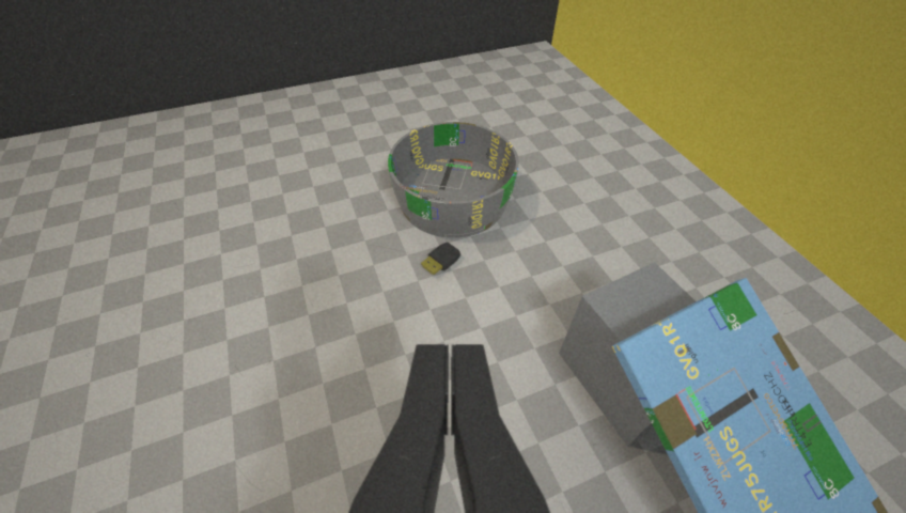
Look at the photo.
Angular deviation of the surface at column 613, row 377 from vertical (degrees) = 0
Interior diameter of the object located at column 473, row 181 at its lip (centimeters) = 10
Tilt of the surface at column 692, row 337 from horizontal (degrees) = 25
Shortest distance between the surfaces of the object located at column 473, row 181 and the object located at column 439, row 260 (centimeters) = 1
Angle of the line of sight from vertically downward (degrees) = 40
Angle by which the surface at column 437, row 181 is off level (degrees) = 0
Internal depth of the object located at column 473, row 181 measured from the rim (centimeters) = 3
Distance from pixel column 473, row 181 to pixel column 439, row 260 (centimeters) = 10
